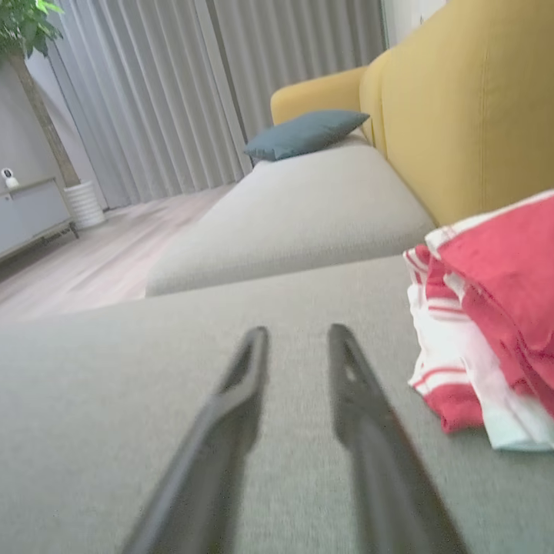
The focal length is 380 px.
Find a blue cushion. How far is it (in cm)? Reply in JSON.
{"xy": [308, 133], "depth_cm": 163.8}
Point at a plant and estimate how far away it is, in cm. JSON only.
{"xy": [7, 28], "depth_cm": 257.2}
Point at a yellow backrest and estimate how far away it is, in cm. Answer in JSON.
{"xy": [544, 95], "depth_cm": 44.9}
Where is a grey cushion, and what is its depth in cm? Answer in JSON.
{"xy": [322, 210], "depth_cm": 74.6}
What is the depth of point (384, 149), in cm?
149.1
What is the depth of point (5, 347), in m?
0.469
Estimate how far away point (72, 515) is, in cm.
22.0
